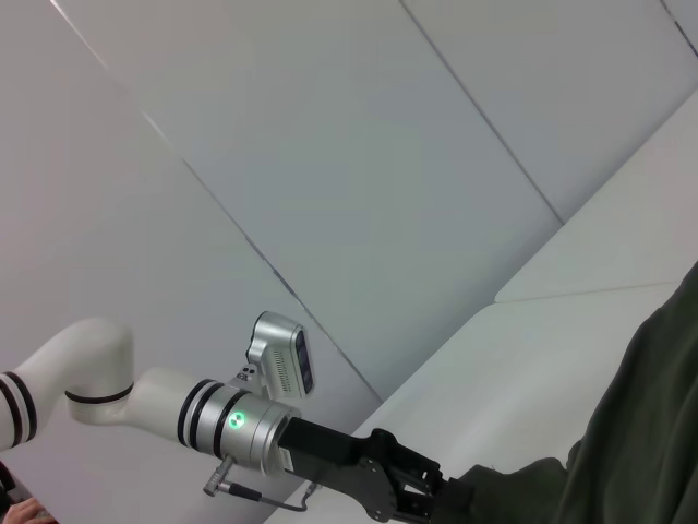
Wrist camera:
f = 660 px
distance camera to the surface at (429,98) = 104.4 cm.
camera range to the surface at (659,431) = 44.6 cm.
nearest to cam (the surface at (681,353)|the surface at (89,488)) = The surface at (681,353).
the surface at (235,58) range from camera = 95.4 cm.
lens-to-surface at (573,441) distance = 52.6 cm.
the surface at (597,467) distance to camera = 45.1 cm.
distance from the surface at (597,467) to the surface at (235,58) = 74.4 cm.
